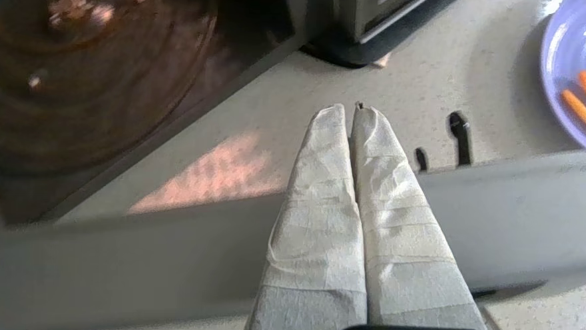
the spot at [137, 103] or the spot at [216, 262] nearer camera:
the spot at [216, 262]
range the spot at [457, 30] to the spot at [146, 223]:
38.7 centimeters
farther target (the spot at [146, 223], the spot at [457, 30]):
the spot at [457, 30]
camera-to-spot at [251, 169] distance:
42.0 centimeters
the spot at [248, 207] depth estimate:
12.2 centimeters
the spot at [282, 98] range from camera:
42.7 centimeters
